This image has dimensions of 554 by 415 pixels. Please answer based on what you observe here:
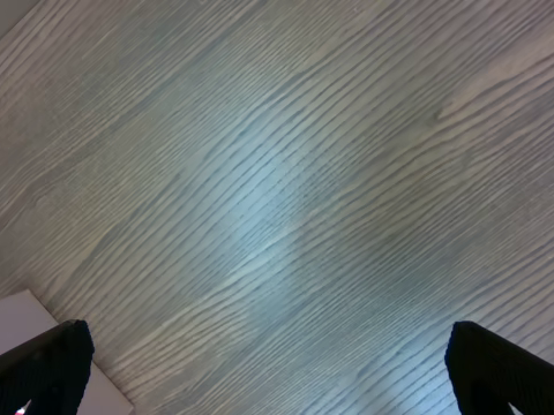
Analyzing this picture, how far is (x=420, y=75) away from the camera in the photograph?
377 mm

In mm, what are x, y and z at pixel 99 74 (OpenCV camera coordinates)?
(-198, -149, 408)

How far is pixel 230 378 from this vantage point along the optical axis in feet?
1.348

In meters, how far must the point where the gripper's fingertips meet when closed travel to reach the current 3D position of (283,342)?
0.328

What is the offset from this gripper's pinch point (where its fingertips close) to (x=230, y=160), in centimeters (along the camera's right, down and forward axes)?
(-4.7, -8.4, 30.4)

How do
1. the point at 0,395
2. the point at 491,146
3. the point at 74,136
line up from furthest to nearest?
1. the point at 74,136
2. the point at 491,146
3. the point at 0,395

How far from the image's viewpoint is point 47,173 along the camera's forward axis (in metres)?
0.419

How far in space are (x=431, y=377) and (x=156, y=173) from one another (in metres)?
0.361

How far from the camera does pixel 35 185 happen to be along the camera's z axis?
42.2cm

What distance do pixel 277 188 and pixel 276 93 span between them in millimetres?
99

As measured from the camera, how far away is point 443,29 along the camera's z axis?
373mm

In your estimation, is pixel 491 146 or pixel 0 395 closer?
pixel 0 395

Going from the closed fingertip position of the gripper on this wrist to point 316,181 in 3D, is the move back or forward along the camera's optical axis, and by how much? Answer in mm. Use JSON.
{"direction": "forward", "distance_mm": 297}

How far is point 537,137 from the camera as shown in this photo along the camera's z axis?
0.370 metres

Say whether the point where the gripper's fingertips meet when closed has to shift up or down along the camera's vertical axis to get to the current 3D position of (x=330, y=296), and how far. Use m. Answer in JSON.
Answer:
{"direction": "down", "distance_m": 0.059}

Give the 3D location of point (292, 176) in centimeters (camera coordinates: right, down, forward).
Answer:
(1.6, -3.2, 39.4)

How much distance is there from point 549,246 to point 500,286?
6.1 centimetres

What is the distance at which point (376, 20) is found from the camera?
14.89 inches

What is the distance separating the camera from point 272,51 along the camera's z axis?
0.389 m

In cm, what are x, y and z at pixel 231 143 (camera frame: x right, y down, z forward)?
(-4.9, -6.8, 39.8)

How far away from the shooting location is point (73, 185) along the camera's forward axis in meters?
0.417

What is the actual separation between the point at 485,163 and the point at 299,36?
226mm

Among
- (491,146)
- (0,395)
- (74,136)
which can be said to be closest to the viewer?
(0,395)

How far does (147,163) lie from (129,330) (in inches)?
7.52

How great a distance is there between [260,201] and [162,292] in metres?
0.151

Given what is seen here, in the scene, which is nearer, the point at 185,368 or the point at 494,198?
the point at 494,198
